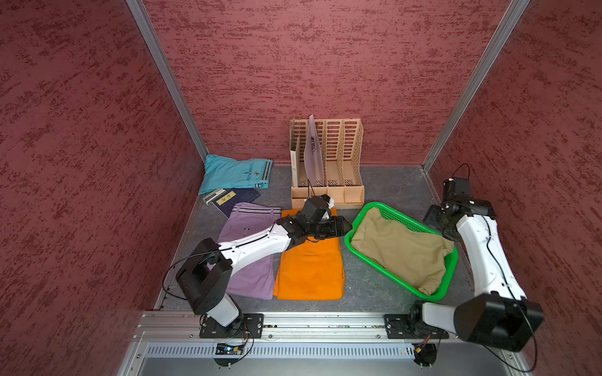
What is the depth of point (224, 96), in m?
0.96
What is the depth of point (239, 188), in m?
1.11
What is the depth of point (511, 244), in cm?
75.3
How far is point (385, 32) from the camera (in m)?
0.78
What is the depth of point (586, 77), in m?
0.56
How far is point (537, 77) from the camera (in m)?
0.67
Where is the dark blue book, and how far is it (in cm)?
(225, 204), 105.3 cm
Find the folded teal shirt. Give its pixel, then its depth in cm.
(221, 173), 115.5 cm
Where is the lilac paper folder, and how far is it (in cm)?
(314, 166), 120.1 cm
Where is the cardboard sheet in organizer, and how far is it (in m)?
(294, 154), 0.864 m
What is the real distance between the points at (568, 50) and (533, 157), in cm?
28.3
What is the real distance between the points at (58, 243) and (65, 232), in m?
0.03
